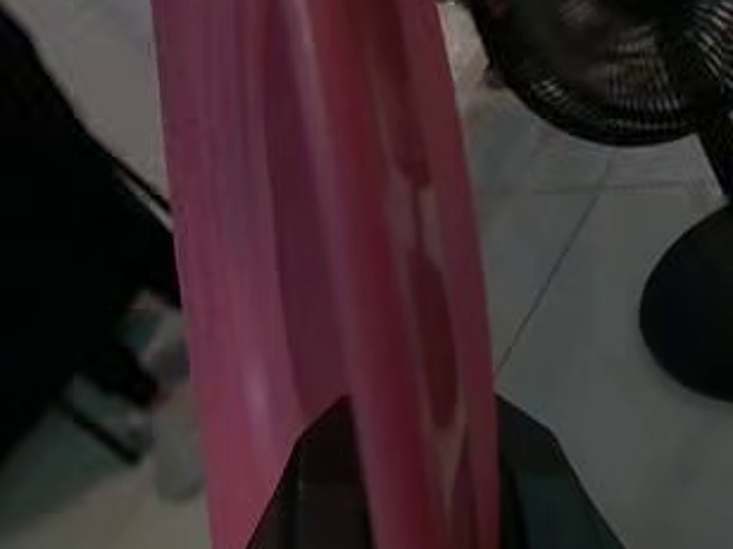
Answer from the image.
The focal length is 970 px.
The camera sees pixel column 315, row 58 at a depth of 6.4 cm.
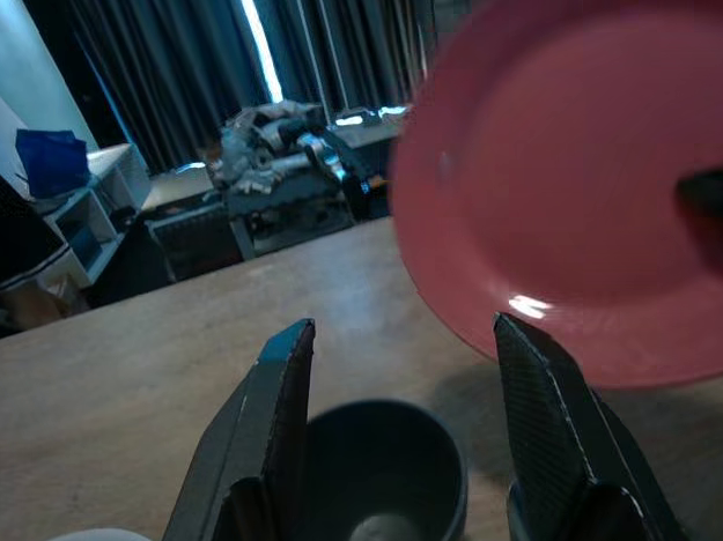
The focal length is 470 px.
The camera sees pixel column 76, row 390 at a depth of 42.6 cm.
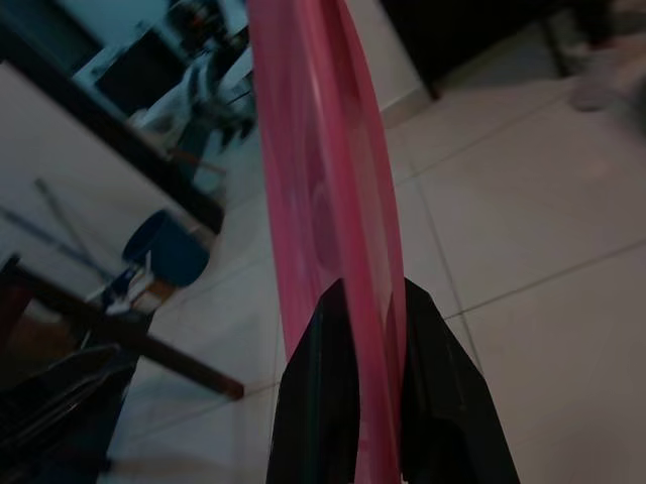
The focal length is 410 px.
The camera sees pixel column 600, row 305 at a depth of 78.9 cm.
